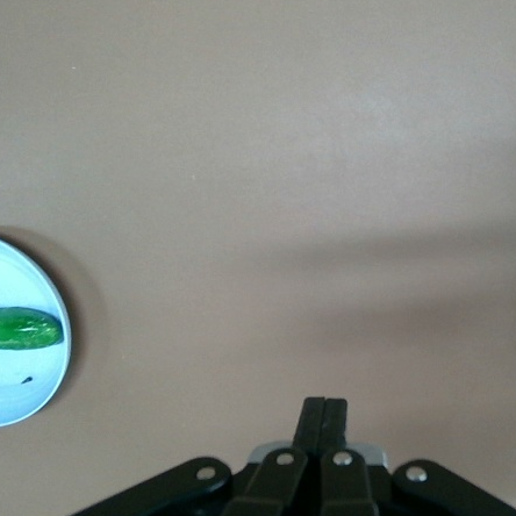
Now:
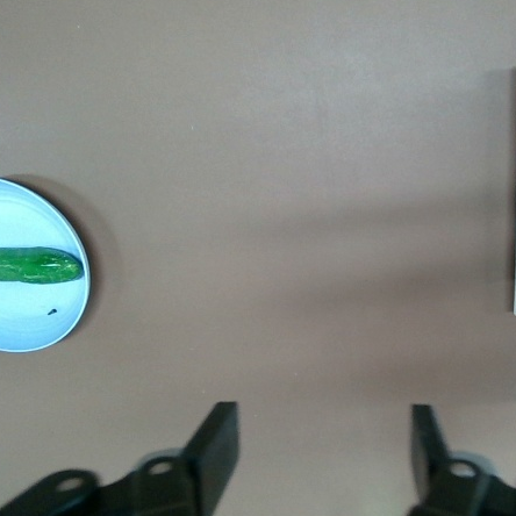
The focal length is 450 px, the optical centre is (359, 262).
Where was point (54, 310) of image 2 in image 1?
[29, 379]
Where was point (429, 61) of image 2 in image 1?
[462, 106]
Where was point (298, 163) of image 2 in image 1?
[311, 218]
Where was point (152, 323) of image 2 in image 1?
[140, 395]
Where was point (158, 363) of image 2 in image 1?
[145, 441]
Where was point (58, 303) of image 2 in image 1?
[34, 371]
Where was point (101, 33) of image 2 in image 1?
[98, 74]
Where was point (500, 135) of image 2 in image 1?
out of view
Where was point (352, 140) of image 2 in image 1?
[373, 192]
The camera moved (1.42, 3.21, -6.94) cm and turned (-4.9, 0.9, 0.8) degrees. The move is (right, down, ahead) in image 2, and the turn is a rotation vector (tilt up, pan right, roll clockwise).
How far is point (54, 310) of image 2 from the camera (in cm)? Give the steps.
Same point in image 1: (29, 379)
Lens distortion: too large to triangulate
Estimated depth: about 58.9 cm
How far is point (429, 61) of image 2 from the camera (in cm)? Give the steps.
Same point in image 1: (462, 106)
Lens distortion: small
With the camera's turn undone = (462, 106) rotated by (4.9, -0.9, -0.8) degrees = (455, 61)
Parallax in x = 455 - 429 = 26 px
Pixels from centre = 455 - 359 = 96 px
Depth = (focal length * move right - pixels from centre * move ahead) / parallax = (450 * 1.42 - 96 * (-6.94)) / 26 = (639 - (-666.24)) / 26 = 1305.24 / 26 = 50.2 cm
